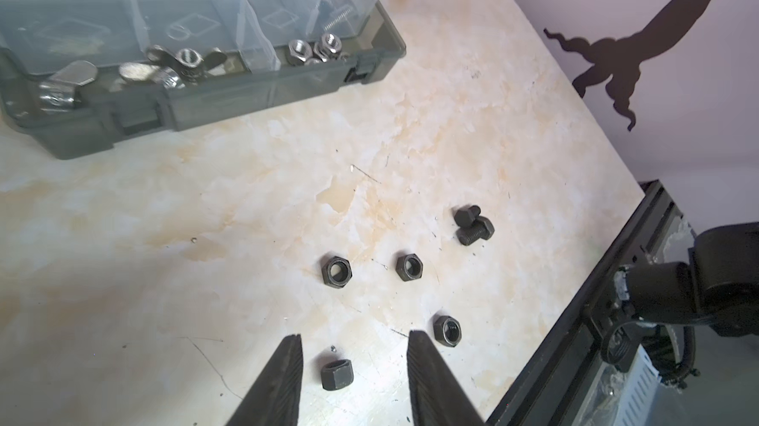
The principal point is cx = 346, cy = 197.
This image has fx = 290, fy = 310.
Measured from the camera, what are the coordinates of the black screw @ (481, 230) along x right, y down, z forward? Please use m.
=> (0.132, 0.041, 0.293)
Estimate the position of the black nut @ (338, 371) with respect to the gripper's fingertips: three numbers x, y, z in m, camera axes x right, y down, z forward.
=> (-0.008, 0.064, 0.097)
